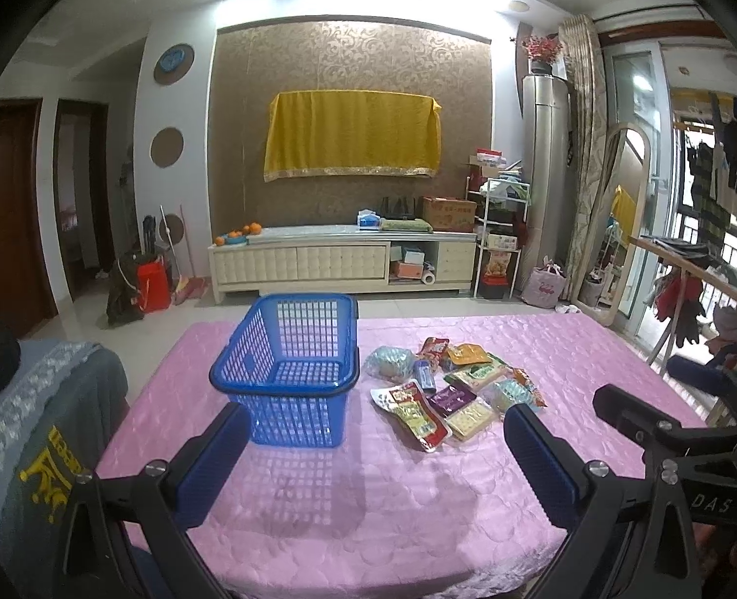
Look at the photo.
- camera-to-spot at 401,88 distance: 1.66 m.
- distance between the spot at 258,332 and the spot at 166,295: 1.67 m.
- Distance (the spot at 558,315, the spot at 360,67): 1.92 m.
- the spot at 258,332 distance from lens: 0.46 m.
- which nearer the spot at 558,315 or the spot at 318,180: The spot at 558,315.
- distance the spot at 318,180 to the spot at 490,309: 1.39 m.
